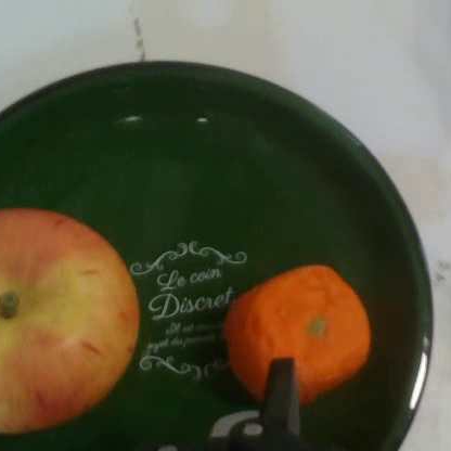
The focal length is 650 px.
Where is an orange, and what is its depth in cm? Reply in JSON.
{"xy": [300, 330], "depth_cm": 26.4}
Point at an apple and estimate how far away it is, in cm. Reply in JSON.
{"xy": [41, 319], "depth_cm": 22.5}
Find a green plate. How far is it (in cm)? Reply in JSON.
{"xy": [241, 153], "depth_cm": 32.5}
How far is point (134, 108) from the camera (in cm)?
31.5
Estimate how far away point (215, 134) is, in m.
0.32
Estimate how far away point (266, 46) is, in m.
0.35
